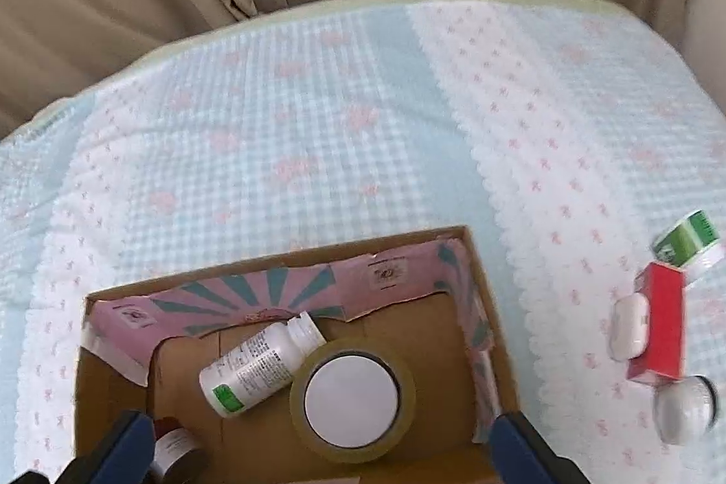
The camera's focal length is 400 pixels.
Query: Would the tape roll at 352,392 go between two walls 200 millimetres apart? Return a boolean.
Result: True
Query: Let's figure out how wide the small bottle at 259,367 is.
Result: 48 millimetres
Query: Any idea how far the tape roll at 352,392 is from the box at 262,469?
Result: 104 millimetres
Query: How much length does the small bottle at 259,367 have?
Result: 107 millimetres
